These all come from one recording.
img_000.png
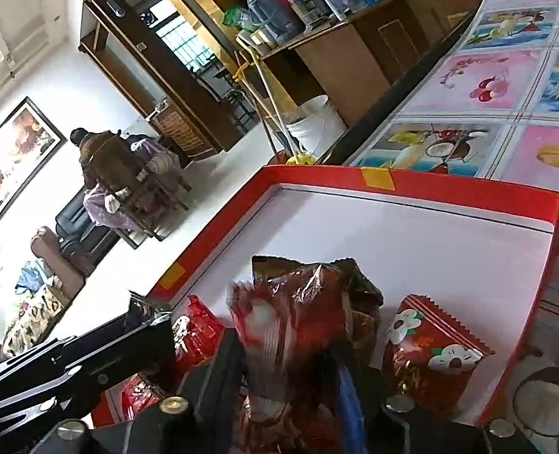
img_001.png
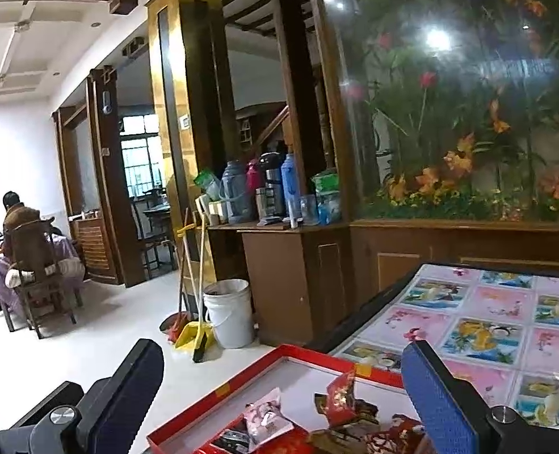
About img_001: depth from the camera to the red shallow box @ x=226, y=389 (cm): 41.4
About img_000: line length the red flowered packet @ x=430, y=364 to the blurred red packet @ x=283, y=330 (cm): 5.2
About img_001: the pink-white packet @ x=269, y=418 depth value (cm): 30.2
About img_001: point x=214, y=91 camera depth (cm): 229.8
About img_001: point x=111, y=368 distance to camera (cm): 189.6
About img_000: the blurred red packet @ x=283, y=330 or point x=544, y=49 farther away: point x=544, y=49
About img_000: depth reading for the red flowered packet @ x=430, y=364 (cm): 10.4
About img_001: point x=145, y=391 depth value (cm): 9.3
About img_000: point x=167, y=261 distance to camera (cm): 260.2
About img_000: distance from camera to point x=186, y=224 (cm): 287.2
